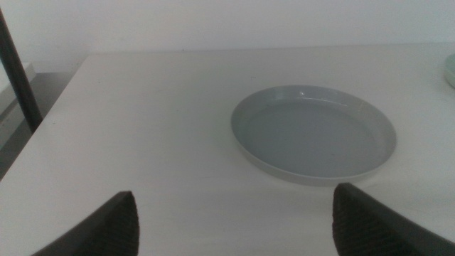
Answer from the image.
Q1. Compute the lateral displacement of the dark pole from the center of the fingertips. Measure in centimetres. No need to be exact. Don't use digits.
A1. Twenty-five centimetres left

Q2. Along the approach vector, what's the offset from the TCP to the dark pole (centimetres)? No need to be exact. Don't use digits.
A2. Twenty-seven centimetres

